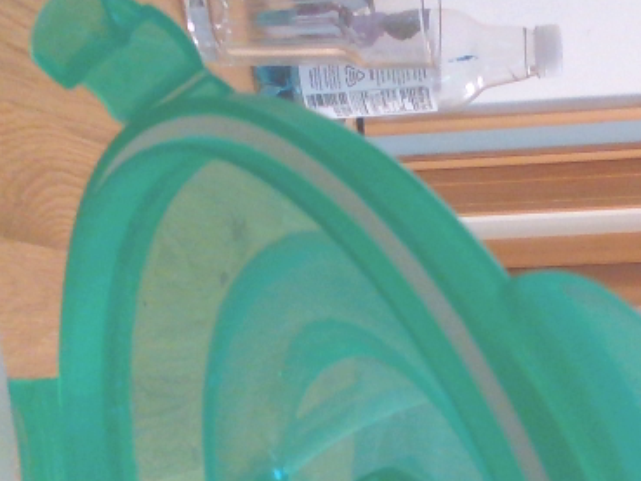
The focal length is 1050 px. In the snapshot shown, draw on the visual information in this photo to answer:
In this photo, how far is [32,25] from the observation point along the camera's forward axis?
445mm

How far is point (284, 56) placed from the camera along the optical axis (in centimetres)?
60.3

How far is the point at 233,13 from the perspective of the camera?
0.592 m

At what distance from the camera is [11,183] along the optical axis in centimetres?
41.9

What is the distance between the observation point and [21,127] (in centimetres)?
43.0
